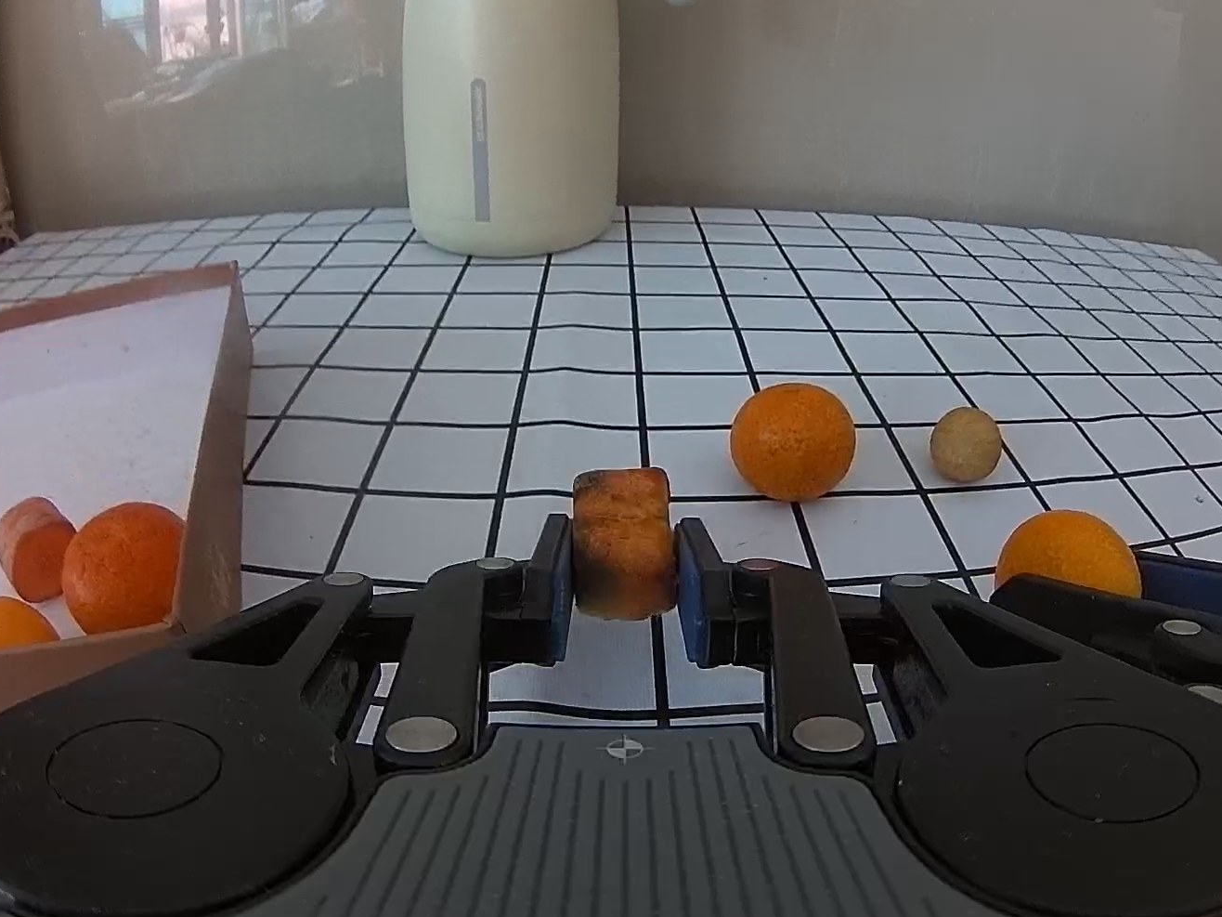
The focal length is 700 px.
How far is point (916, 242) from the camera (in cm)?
44.9
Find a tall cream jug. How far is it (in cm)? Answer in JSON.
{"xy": [510, 50], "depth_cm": 34.1}
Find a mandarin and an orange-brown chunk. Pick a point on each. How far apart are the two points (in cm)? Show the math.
Mandarin: at (123, 566), depth ≈ 12.9 cm
Orange-brown chunk: at (620, 539), depth ≈ 13.7 cm
Offset in the image plane ≈ 12.0 cm
Depth offset = 13.7 - 12.9 = 0.8 cm
Total distance = √(offset in the image plane² + depth offset²) = √(12.0² + 0.8²) = 12.0 cm
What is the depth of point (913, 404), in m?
0.271
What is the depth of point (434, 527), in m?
0.204
